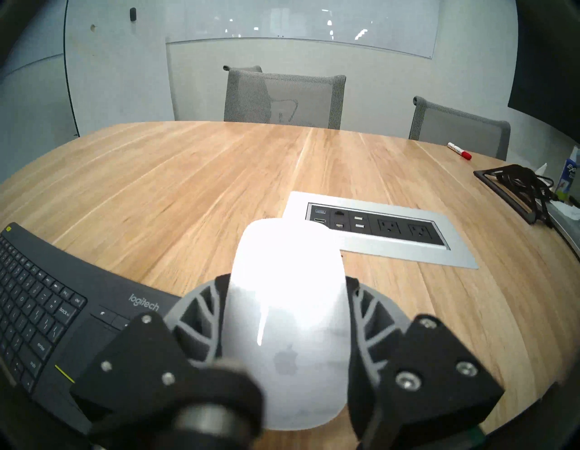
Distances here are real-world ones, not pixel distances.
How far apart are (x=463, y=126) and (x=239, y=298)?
3.342ft

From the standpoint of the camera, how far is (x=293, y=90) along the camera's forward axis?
800 mm

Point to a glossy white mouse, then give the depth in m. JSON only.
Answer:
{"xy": [287, 301], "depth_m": 0.096}

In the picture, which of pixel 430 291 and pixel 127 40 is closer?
pixel 430 291

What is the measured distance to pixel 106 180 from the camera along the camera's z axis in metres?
0.358

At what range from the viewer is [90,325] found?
0.436 feet

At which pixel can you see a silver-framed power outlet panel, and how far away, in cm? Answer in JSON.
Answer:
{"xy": [376, 229], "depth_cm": 28.2}

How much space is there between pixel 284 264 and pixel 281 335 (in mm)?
33

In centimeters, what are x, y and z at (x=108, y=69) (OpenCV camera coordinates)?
(-148.0, -125.0, 146.1)

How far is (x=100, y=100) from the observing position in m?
1.501

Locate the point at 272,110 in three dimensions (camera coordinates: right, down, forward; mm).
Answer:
(-56, -432, 842)

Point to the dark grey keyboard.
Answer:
(46,313)

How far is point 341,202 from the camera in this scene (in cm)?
33.6

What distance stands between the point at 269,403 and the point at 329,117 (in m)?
0.876

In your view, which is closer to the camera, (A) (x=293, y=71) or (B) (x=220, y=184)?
(B) (x=220, y=184)

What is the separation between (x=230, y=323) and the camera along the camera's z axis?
0.094 m

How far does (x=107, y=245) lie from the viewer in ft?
0.746

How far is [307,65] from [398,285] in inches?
96.34

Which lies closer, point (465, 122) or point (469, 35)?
point (465, 122)

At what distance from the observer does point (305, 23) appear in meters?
1.839
